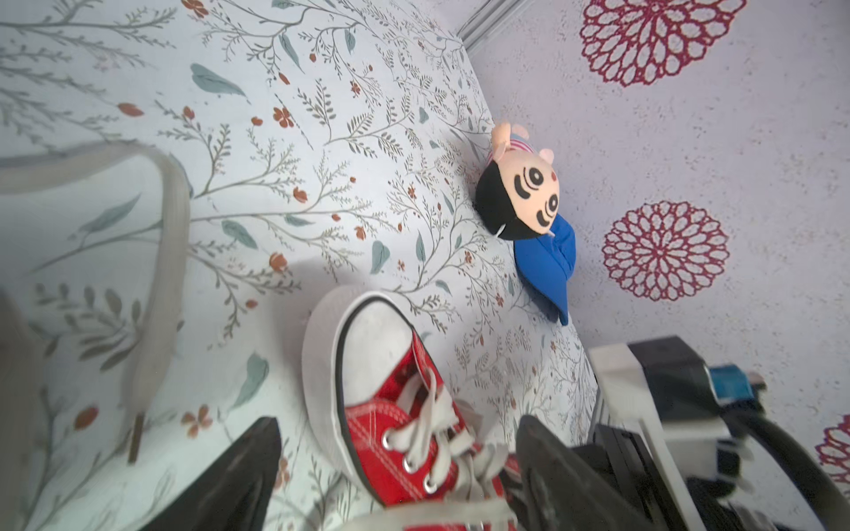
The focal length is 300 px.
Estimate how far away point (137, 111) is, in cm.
15.3
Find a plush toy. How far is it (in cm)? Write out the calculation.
Position in the image: (518, 189)
Endpoints: (482, 174), (558, 195)
Size in pixels = √((558 − 482)² + (195 − 174)²) = 79 px
True size ≈ 10.3 cm
Depth = focal length × true size ÷ size in pixels = 300 × 10.3 ÷ 79 = 39.1 cm
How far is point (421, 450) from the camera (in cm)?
14.6
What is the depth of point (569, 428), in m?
0.418
